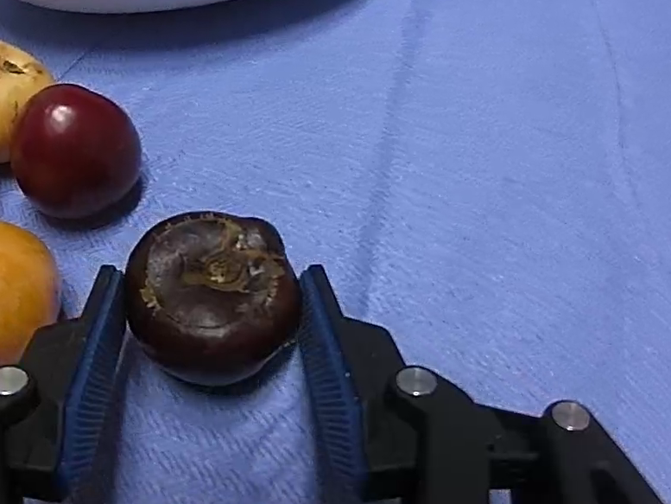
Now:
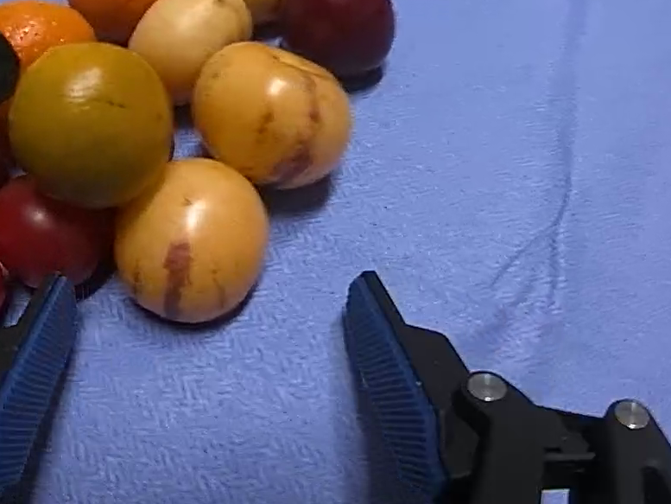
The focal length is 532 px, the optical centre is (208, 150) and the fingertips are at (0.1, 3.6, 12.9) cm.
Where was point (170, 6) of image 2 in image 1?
out of view
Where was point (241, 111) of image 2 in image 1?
out of view
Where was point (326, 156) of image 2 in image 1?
[8, 343]
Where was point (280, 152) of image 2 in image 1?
out of view
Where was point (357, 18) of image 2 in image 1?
[82, 154]
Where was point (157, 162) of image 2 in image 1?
out of view
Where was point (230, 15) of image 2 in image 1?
out of view
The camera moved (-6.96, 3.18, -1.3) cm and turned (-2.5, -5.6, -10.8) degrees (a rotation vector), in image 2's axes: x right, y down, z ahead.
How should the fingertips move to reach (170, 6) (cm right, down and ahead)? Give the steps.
Match in image 1: out of view, so can't triangulate
Depth by eye ≈ 15.8 cm
Right of the camera = (x - centre x) · depth / focal length = (170 - 208) · 15.8 / 532 = -1.1 cm
Down from the camera = (y - centre y) · depth / focal length = (6 - 150) · 15.8 / 532 = -4.3 cm
From the fingertips = (right, down, depth) - fingertips = (-1.1, -4.3, 15.8) - (0.1, 3.6, 12.9) = (-1.2, -7.9, 2.9) cm
Between the fingers? no
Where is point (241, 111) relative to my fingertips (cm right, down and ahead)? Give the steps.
Match in image 1: out of view, so can't triangulate
Depth by eye ≈ 13.0 cm
Right of the camera = (x - centre x) · depth / focal length = (241 - 208) · 13.0 / 532 = 0.8 cm
Down from the camera = (y - centre y) · depth / focal length = (111 - 150) · 13.0 / 532 = -1.0 cm
From the fingertips = (right, down, depth) - fingertips = (0.8, -1.0, 13.0) - (0.1, 3.6, 12.9) = (0.7, -4.6, 0.1) cm
Between the fingers? no
